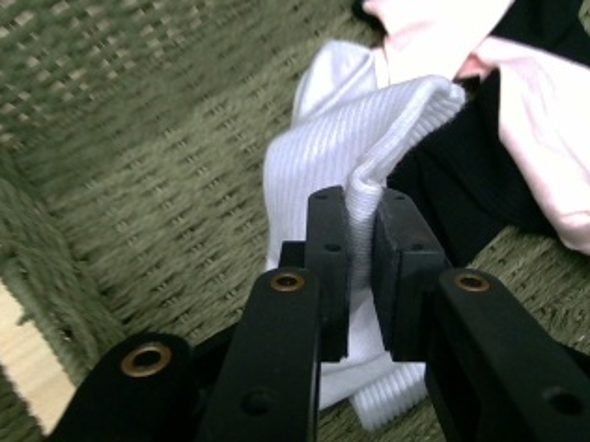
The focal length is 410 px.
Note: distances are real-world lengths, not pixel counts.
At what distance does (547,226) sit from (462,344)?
18.0 cm

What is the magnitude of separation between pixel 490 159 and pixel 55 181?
235 millimetres

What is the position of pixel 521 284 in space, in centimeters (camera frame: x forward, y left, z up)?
(21.4, -12.6, -3.5)

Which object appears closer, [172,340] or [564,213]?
[172,340]

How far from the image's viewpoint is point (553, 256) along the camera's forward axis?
0.710 feet

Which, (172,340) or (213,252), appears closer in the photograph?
(172,340)

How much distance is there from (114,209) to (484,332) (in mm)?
210

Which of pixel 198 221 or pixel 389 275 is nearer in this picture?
pixel 389 275

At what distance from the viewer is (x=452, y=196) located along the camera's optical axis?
21.5cm

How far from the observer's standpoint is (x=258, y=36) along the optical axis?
9.62 inches

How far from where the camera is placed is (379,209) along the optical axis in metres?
0.104

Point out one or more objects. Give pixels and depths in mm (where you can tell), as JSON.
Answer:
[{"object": "black garment", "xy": [493, 185], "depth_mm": 209}, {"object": "white sock", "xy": [344, 157]}, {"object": "pink sock", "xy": [549, 129], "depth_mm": 200}]

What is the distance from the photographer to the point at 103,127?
23.5 cm

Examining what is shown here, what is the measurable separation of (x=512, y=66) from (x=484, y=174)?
0.189ft

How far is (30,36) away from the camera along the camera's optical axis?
185 millimetres

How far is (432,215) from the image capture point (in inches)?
8.45

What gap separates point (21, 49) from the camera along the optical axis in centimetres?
18.6

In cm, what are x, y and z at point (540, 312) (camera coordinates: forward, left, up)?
(21.1, -13.5, -5.0)
